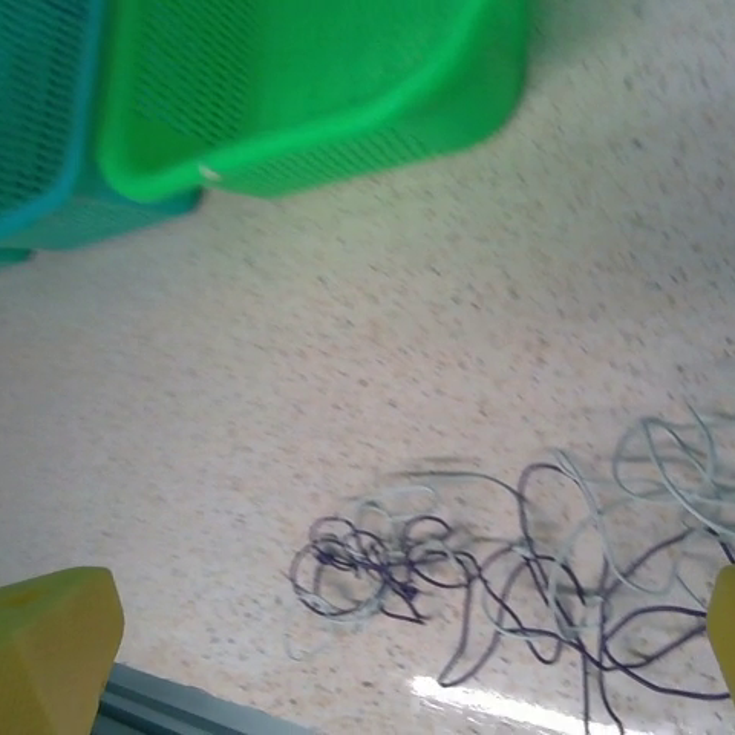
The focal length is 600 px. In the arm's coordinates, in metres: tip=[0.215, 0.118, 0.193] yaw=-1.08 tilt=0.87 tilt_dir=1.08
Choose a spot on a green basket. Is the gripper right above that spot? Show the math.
Green basket: pixel (267, 98)
Where the gripper would land: (660, 540)
Offset right in the picture ≈ -0.224 m
Offset up in the picture ≈ 0.293 m
Picture right, in the arm's axes = (cos(yaw), sin(yaw)) = (cos(-1.08), sin(-1.08)) = (0.471, -0.882)
Picture up, in the arm's axes = (-sin(yaw), cos(yaw)) = (0.882, 0.471)
Move = offset right × picture right + offset up × picture up = -0.224 × (0.471, -0.882) + 0.293 × (0.882, 0.471) = (0.153, 0.336) m
Goal = tip + move = (0.215, 0.118) + (0.153, 0.336) = (0.368, 0.454) m
Length of the move = √(0.153² + 0.336²) = 0.369 m
Lined up (within 0.02 m)? 0.369 ≥ 0.02, so no
